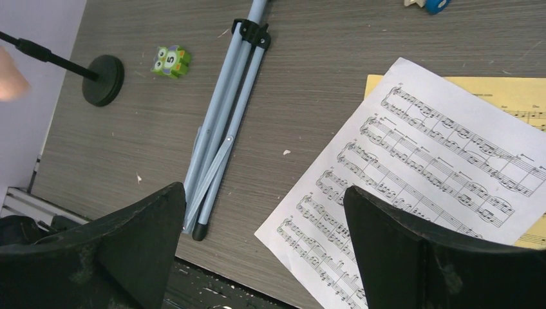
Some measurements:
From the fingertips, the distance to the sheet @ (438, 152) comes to 9.9 inches.
